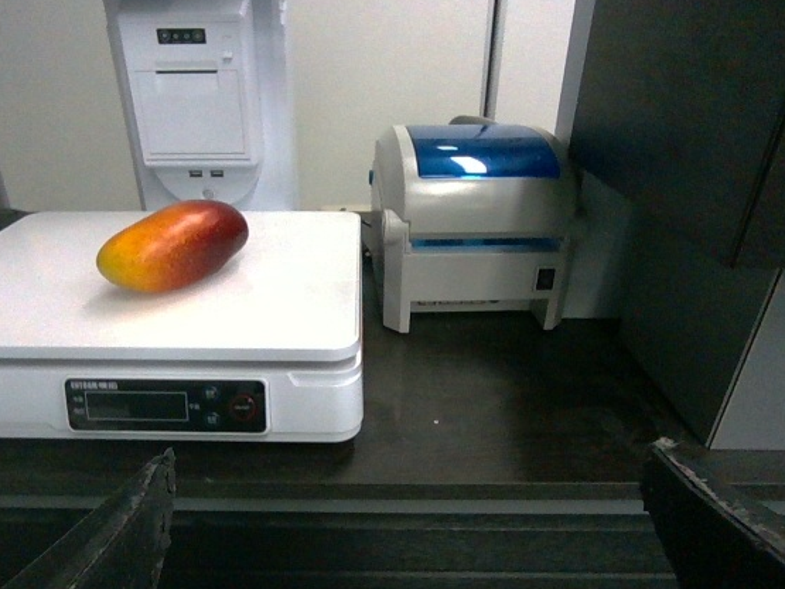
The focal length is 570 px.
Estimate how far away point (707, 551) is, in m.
0.082
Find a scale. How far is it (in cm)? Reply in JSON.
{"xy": [57, 309], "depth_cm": 40.9}
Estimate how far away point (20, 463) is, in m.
0.396
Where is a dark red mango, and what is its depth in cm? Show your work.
Location: (171, 245)
Endpoints: (104, 277), (245, 218)
Apparent size = √((245 - 104)² + (277 - 218)²) = 153 px
Physical size ≈ 11.7 cm
Depth = focal length · physical size / apparent size = 570 · 11.7 / 153 = 43.6 cm
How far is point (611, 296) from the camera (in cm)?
55.9
